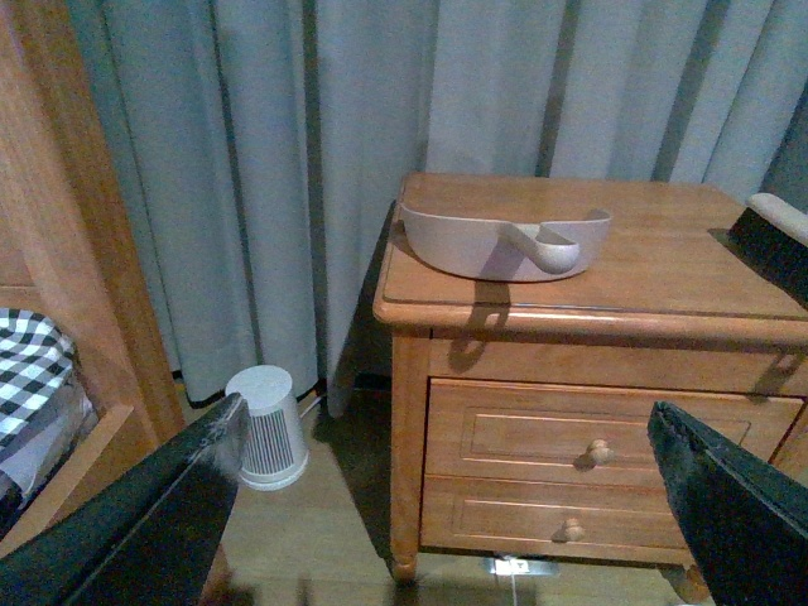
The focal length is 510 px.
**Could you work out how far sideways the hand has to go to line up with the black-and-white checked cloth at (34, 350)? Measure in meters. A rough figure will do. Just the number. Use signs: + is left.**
+0.32

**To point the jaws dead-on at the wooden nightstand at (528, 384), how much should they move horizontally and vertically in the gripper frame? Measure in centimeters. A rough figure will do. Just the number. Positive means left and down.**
[-12, +25]

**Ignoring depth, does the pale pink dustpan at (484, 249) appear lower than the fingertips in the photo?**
no

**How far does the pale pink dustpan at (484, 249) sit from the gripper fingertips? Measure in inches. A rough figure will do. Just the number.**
15

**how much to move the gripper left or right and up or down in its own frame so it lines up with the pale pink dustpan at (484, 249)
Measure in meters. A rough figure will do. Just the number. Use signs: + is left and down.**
[-0.07, +0.11]

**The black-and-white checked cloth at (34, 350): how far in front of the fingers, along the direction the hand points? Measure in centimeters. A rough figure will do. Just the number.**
27

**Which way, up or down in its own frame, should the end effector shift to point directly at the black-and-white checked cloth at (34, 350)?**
down

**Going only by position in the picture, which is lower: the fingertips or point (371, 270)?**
the fingertips

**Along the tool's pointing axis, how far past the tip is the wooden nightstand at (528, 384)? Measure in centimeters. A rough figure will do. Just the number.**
32

